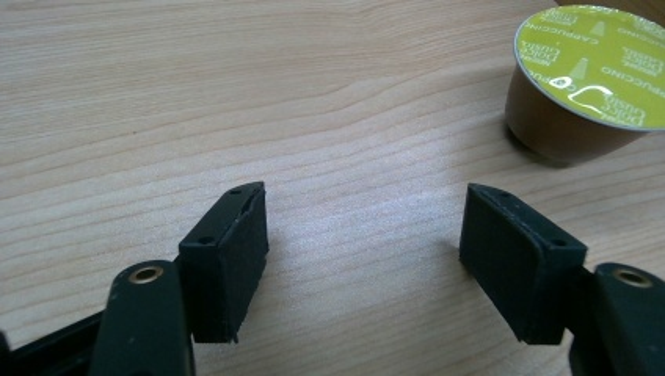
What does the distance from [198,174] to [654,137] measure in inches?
6.86

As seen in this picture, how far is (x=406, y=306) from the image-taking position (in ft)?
0.325

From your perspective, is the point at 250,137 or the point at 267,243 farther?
the point at 250,137

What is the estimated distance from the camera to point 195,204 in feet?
0.377

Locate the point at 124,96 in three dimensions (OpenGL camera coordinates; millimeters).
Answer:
(-86, 38, -140)

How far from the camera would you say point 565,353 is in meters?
0.085

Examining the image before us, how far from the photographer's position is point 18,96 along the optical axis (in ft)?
0.461

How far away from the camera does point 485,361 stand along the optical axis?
0.092m

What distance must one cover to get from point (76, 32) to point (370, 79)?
14.4cm

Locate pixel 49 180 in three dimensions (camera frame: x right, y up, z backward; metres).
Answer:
(-0.100, 0.002, -0.119)

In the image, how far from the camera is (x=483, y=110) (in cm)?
13.8

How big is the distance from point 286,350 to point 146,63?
135mm

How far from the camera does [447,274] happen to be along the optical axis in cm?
10.4

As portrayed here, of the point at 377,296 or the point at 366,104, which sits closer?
the point at 377,296

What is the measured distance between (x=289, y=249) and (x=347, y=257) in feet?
0.060

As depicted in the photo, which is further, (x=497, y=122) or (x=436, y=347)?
(x=497, y=122)

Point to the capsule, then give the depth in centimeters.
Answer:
(590, 77), 9.5 centimeters

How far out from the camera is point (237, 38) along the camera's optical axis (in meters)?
0.159
